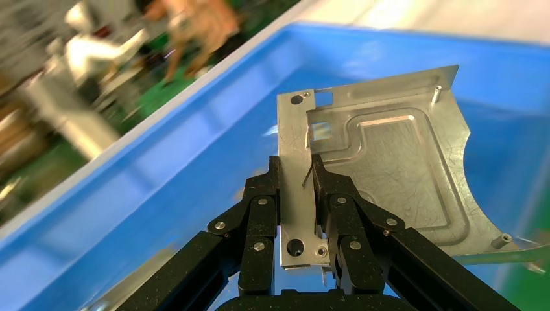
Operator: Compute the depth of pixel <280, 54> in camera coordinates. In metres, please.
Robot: 0.406
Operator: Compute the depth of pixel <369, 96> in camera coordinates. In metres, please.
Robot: 0.201
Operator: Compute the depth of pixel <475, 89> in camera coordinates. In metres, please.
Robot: 0.299
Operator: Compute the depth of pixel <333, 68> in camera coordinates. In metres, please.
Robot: 0.403
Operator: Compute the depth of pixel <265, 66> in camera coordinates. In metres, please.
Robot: 0.397
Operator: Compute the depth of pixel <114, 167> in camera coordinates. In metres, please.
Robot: 0.308
